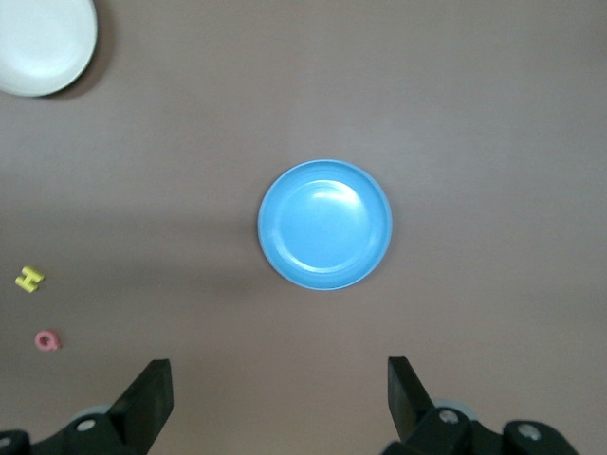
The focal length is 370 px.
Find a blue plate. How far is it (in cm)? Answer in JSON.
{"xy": [325, 217], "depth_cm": 56.6}
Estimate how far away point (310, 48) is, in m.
0.544
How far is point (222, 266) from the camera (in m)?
0.584
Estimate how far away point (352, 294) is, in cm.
58.6
